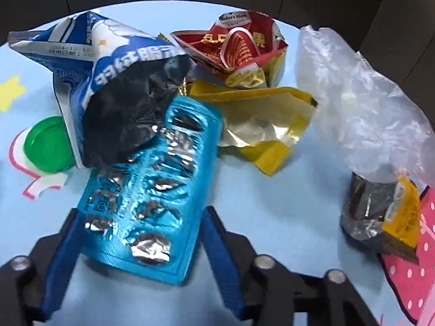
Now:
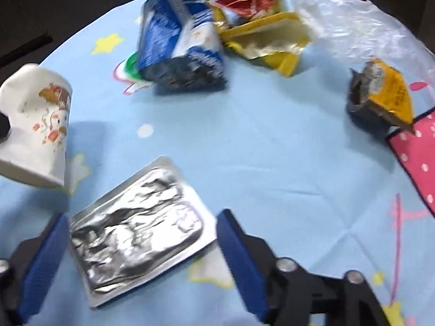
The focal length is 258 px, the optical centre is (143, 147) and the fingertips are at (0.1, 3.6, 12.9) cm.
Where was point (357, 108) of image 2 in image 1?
[358, 230]
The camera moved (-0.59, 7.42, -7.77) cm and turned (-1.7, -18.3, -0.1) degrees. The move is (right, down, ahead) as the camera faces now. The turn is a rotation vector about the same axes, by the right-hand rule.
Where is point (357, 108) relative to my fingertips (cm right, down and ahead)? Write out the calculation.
Match in image 1: (358, 230)
Lens distortion: too large to triangulate
Depth by eye ≈ 13.9 cm
Right of the camera ≈ 15.7 cm
Down from the camera ≈ -2.9 cm
Offset = (right, down, depth) - fingertips = (15.7, -2.9, 13.9) - (0.1, 3.6, 12.9) = (15.6, -6.5, 1.0) cm
Is that point where the fingertips would close? no
